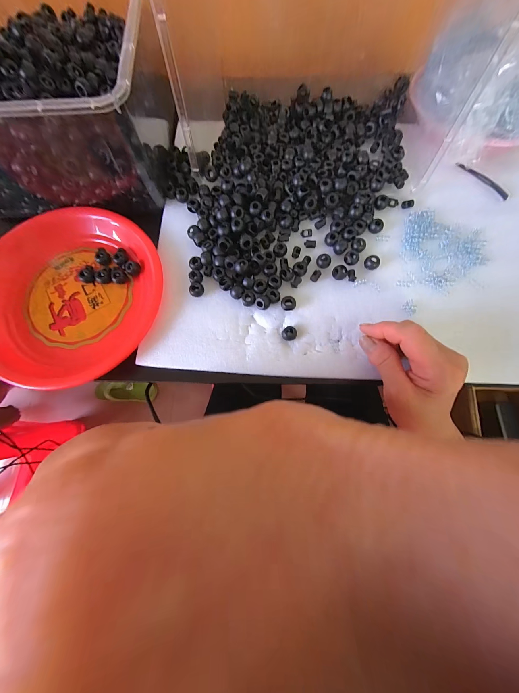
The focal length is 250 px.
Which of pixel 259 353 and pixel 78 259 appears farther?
pixel 78 259

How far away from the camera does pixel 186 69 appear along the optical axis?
12.68 inches

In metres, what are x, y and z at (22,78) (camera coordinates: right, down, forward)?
(-0.251, -0.284, 0.261)

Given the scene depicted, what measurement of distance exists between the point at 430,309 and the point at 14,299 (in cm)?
51.7

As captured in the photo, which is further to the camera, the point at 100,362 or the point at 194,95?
the point at 194,95

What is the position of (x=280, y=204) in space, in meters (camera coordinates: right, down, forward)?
(0.027, -0.183, 0.318)

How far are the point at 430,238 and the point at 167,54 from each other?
33.7 centimetres

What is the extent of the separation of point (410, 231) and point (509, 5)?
0.186 meters

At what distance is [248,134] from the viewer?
342 mm

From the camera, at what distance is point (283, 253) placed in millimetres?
309

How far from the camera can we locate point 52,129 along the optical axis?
0.268 metres

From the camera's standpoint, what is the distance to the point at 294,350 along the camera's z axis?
0.955ft

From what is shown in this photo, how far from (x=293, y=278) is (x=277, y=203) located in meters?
0.103

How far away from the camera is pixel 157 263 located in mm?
304

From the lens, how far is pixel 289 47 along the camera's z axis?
32.0cm

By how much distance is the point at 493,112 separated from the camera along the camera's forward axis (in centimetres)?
27.4

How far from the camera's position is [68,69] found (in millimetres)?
272

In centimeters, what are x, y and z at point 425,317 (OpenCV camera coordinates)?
(19.7, -3.4, 29.2)

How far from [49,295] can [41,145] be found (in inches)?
6.48

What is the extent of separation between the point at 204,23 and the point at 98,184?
0.783 ft

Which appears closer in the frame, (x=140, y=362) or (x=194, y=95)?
(x=140, y=362)
